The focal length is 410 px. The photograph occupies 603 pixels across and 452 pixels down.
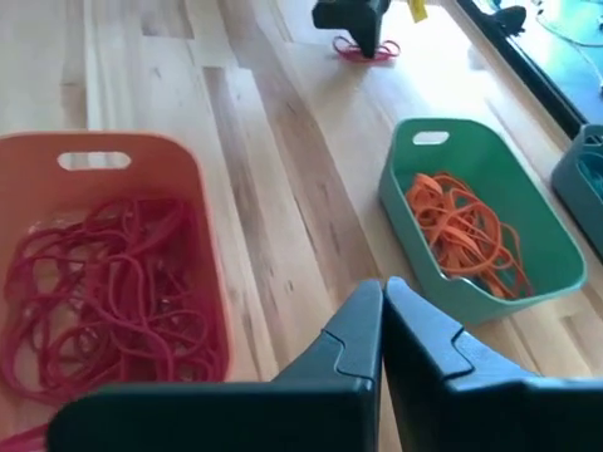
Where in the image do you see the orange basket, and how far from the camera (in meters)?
(13,227), 0.231 meters

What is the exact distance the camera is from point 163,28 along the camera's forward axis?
389mm

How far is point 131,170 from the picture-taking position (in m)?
0.24

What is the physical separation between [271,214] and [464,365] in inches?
9.48

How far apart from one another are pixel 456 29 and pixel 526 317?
0.43 metres

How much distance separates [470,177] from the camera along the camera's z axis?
340 mm

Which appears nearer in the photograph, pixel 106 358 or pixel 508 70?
pixel 106 358

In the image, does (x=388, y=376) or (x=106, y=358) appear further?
(x=106, y=358)

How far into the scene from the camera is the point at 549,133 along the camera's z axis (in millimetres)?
449

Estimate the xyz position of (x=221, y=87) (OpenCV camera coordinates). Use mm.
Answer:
(-67, -119, 360)

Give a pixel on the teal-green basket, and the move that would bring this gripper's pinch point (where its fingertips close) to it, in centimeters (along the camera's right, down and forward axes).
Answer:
(553,269), offset (15.6, 1.2, 16.4)

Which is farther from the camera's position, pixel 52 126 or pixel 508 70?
pixel 508 70

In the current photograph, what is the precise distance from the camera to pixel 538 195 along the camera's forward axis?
0.932 ft

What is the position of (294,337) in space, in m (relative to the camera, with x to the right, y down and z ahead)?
(-0.003, 0.066, 0.246)

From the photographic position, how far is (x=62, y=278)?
0.23 m

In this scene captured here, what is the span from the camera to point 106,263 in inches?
8.76

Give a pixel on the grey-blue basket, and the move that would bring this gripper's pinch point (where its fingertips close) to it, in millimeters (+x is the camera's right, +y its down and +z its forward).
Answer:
(592, 157), offset (264, -86, 265)

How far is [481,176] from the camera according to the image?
0.33 m

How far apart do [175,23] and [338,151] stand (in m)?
0.20

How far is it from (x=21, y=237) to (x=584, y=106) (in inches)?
114.43
